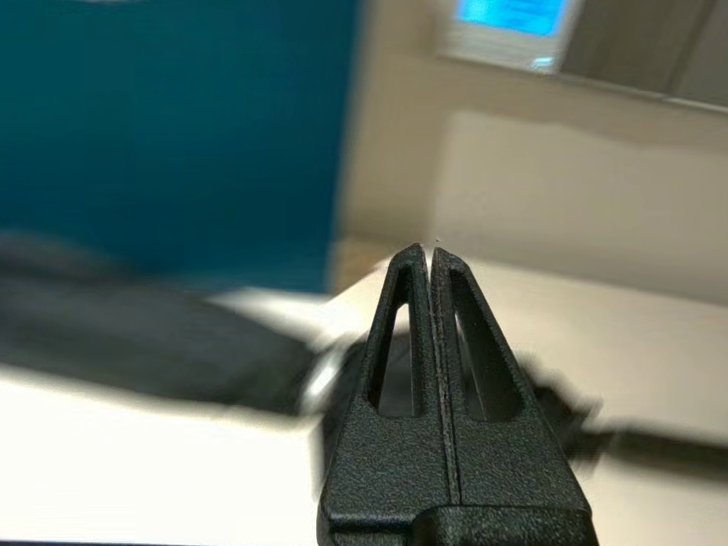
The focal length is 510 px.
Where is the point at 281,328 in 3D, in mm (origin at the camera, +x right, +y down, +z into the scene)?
(-59, 40, 367)

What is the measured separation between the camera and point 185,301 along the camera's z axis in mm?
358

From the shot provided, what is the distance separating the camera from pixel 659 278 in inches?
19.18

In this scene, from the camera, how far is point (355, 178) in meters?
0.471

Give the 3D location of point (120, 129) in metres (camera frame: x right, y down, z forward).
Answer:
(-0.157, -0.093, 0.336)

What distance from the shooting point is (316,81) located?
310 millimetres

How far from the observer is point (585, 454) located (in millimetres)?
325

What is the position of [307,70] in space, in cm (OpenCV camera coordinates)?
(-3.3, -12.0, 30.6)

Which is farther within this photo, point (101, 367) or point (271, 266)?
point (271, 266)

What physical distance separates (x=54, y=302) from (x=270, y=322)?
0.463 ft

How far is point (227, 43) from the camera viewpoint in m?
0.300

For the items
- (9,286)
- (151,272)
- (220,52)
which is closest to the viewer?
(220,52)

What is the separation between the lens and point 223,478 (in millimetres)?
285

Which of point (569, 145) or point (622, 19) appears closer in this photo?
point (622, 19)

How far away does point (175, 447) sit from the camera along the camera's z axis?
0.967 feet

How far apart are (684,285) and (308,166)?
39.1cm

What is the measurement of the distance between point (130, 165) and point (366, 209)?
0.213m

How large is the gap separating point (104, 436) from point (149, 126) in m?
0.192

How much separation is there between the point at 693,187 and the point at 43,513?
51.3 cm

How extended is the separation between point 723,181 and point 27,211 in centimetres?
55.2

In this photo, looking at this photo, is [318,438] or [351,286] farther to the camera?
[351,286]

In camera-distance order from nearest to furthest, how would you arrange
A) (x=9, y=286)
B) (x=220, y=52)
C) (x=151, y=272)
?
(x=220, y=52) → (x=9, y=286) → (x=151, y=272)

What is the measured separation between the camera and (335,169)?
34.5 centimetres
